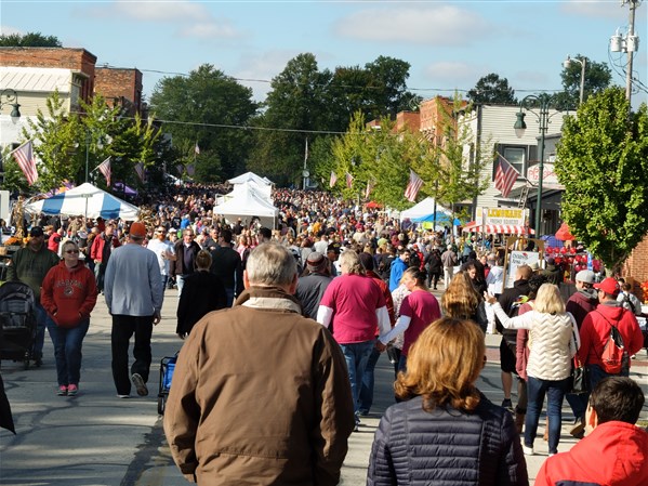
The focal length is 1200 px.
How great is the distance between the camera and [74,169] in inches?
2419

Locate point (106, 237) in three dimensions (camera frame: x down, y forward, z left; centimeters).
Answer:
(-12, 2712, 490)

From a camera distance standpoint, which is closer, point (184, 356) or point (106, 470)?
point (184, 356)

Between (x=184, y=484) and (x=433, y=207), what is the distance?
1747 inches

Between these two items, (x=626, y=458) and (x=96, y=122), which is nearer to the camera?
(x=626, y=458)

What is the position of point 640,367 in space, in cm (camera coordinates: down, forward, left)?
(195, 1881, -496)

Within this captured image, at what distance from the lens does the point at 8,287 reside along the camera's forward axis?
1379 centimetres

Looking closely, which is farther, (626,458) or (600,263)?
(600,263)

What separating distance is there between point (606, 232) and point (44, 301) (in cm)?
1747

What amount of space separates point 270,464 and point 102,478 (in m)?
4.13

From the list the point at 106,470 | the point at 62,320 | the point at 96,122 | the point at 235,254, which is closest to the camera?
the point at 106,470

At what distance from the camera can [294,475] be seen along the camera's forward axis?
180 inches

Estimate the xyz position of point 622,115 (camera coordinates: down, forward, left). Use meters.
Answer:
(-2.91, 27.44, -6.81)

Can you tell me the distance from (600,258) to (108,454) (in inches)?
791

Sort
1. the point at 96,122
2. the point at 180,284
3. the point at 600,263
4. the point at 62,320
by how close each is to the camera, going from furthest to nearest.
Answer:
1. the point at 96,122
2. the point at 600,263
3. the point at 180,284
4. the point at 62,320

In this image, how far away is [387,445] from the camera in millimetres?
4188

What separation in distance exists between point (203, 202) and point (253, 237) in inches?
1948

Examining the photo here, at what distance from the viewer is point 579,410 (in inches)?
451

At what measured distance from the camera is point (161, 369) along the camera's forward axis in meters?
10.1

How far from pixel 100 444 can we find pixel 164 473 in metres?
1.20

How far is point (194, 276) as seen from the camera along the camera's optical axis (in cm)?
1163

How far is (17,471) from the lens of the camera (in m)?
8.57

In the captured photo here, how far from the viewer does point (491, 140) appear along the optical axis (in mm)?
63723
